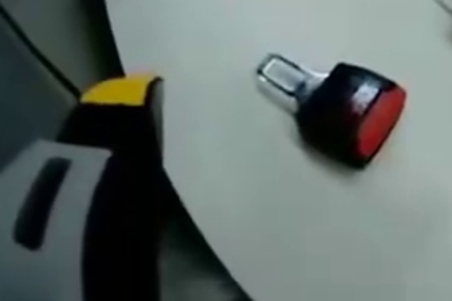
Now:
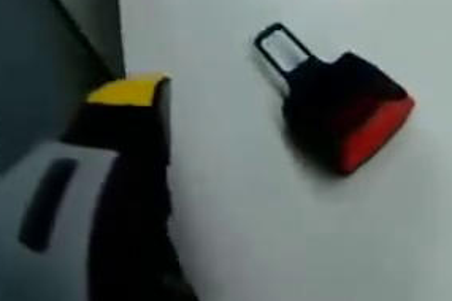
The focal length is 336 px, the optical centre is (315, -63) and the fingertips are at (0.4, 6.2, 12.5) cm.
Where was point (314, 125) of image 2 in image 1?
[325, 131]
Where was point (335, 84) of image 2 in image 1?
[336, 91]
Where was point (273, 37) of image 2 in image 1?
[271, 65]
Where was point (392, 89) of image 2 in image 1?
[385, 85]
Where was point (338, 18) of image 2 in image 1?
[318, 36]
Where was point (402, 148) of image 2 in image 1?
[402, 132]
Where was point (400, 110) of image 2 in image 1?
[396, 100]
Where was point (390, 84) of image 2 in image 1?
[383, 81]
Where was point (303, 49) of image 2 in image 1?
[300, 70]
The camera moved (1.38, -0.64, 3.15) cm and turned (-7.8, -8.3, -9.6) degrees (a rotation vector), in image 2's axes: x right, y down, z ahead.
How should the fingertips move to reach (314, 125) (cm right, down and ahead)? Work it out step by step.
Same point in image 1: (325, 131)
Lens distortion: noticeable, but triangulation still works here
With the camera's turn undone = (325, 131) rotated by (7.8, 8.3, 9.6) degrees = (345, 78)
Parallax in y = 78 − 125 = -47 px
Pixels from centre = 78 − (-63) = 141 px
Depth = (focal length × move down − pixels from centre × move ahead) ÷ parallax = (336 × (-0.64) − 141 × 3.15) ÷ (-47) = (-215.04 − 444.15) ÷ (-47) = -659.19 ÷ (-47) = 14.0 cm
Right of the camera ≈ 0.0 cm
Down from the camera ≈ 8.9 cm
From the fingertips = (right, down, depth) − fingertips = (0.0, 8.9, 14.0) − (0.4, 6.2, 12.5) = (-0.4, 2.7, 1.5) cm
Between the fingers? no
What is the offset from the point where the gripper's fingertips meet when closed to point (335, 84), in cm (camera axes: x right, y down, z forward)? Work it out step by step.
Same point in image 1: (336, 91)
Lens distortion: noticeable, but triangulation still works here
With the camera's turn undone = (336, 91) rotated by (7.8, 8.3, 9.6) degrees = (362, 46)
Parallax in y = 46 − 84 = -38 px
Pixels from centre = 46 − (-63) = 109 px
Depth = (focal length × move down − pixels from centre × move ahead) ÷ parallax = (336 × (-0.64) − 109 × 3.15) ÷ (-38) = (-215.04 − 343.35) ÷ (-38) = -558.39 ÷ (-38) = 14.7 cm
Right of the camera ≈ 0.9 cm
Down from the camera ≈ 7.0 cm
From the fingertips = (right, down, depth) − fingertips = (0.9, 7.0, 14.7) − (0.4, 6.2, 12.5) = (0.5, 0.8, 2.2) cm
Between the fingers? no
